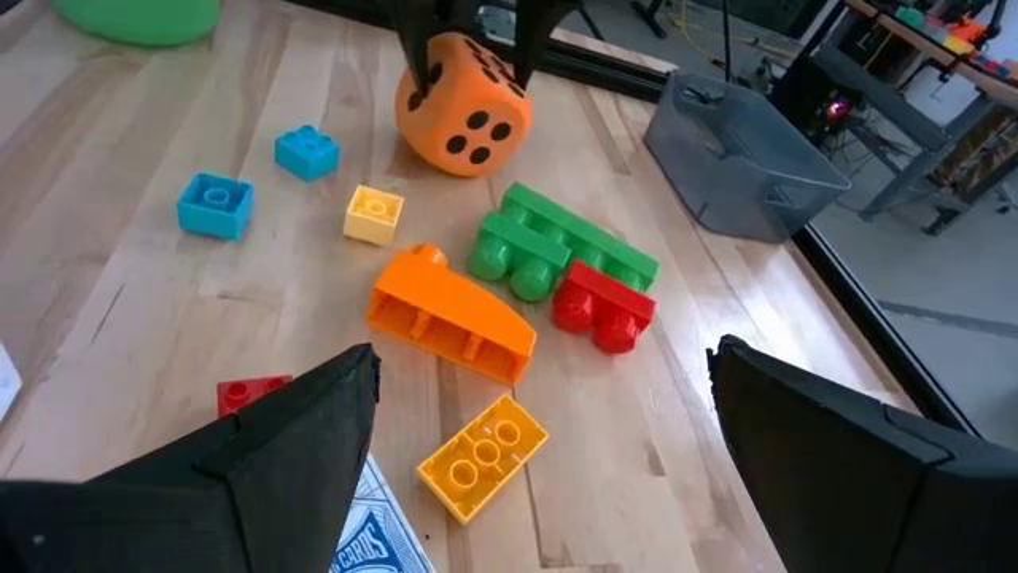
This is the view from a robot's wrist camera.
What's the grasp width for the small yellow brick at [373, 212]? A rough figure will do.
The small yellow brick at [373, 212]: about 3 cm.
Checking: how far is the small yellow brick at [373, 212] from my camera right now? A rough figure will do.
34 cm.
